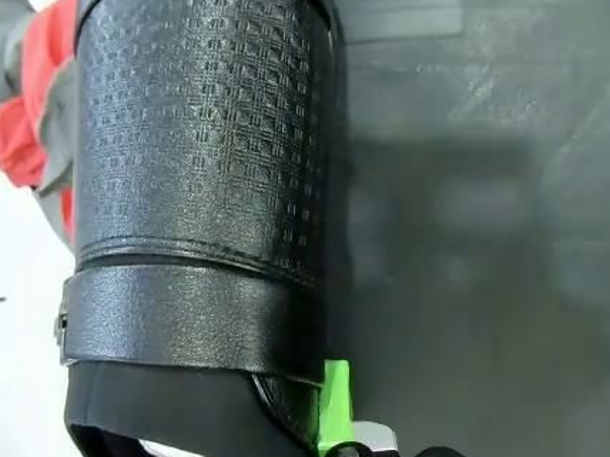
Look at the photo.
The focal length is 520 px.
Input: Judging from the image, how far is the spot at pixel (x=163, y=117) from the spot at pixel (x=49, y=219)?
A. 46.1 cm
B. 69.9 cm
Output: B. 69.9 cm
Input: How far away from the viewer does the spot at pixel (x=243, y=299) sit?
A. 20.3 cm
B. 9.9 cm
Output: B. 9.9 cm
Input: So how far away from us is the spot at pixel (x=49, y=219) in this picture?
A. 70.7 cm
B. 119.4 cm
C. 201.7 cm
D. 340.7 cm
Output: A. 70.7 cm
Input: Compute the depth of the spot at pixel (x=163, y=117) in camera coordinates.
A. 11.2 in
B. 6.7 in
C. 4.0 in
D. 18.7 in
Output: C. 4.0 in
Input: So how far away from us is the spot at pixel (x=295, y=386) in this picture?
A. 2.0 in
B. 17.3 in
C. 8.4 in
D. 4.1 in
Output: D. 4.1 in
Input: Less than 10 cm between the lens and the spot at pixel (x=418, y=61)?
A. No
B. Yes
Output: A. No
